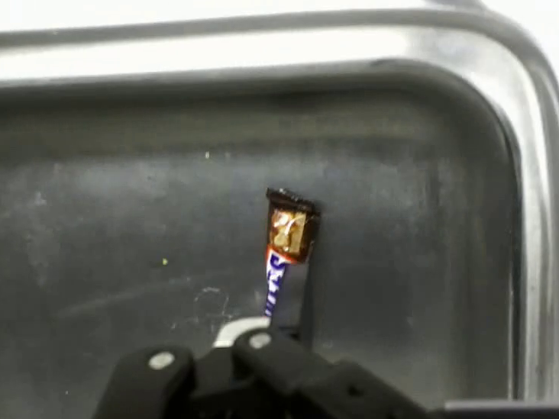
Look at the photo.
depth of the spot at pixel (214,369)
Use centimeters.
11.5 cm
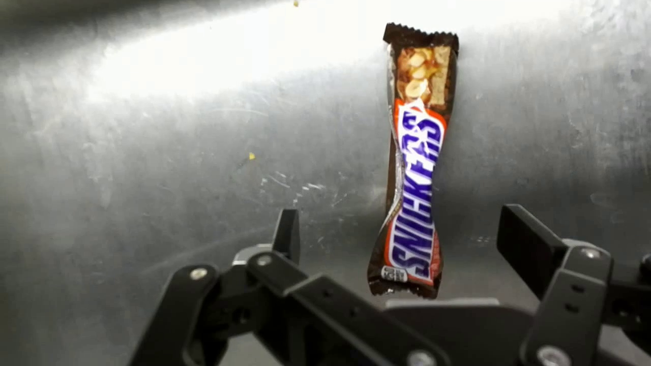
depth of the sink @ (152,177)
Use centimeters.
21.0 cm
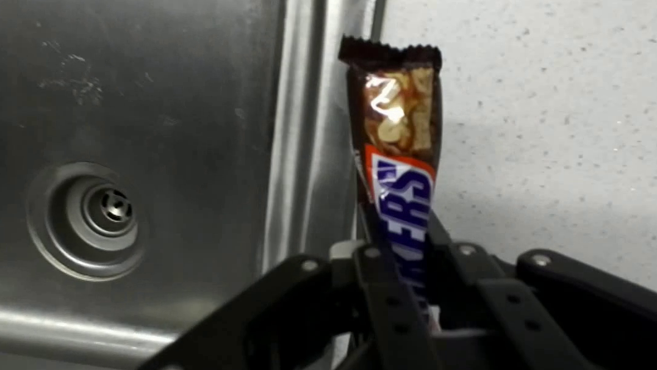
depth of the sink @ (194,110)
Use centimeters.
37.3 cm
